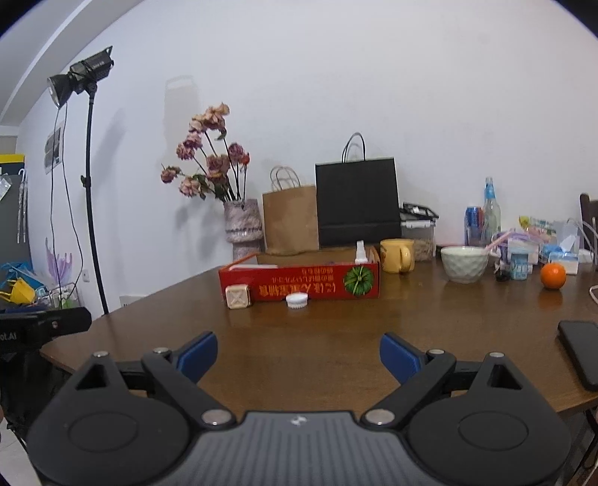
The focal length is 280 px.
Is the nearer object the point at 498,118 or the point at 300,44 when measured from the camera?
the point at 498,118

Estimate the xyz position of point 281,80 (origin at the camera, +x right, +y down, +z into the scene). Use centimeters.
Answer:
(-7.1, -72.2, 88.7)

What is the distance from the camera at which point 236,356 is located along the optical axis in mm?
346

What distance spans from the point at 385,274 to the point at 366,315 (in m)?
0.277

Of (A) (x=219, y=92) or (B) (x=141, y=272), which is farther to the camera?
(B) (x=141, y=272)

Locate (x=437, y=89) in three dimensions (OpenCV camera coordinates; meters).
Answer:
(0.487, -0.637, 0.746)

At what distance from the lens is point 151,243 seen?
120.8 cm

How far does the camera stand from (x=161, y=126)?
41.92 inches

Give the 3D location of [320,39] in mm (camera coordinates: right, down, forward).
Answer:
(80, -895, 806)

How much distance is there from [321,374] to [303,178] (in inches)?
31.35

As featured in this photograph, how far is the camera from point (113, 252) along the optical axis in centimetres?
130.4

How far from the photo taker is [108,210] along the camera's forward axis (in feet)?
4.125

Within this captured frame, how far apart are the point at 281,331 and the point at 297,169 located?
0.704 metres

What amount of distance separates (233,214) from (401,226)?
0.549 metres

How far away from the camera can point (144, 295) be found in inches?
50.90

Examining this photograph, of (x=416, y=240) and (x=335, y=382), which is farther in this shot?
(x=416, y=240)

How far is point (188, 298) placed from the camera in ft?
2.071

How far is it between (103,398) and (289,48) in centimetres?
120.6

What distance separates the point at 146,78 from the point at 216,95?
0.533 metres

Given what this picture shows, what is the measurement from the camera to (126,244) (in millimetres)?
1261

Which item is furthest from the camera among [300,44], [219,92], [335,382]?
[219,92]

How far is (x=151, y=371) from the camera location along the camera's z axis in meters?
0.073

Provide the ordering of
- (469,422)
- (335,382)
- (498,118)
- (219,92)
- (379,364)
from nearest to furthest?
(469,422)
(335,382)
(379,364)
(498,118)
(219,92)
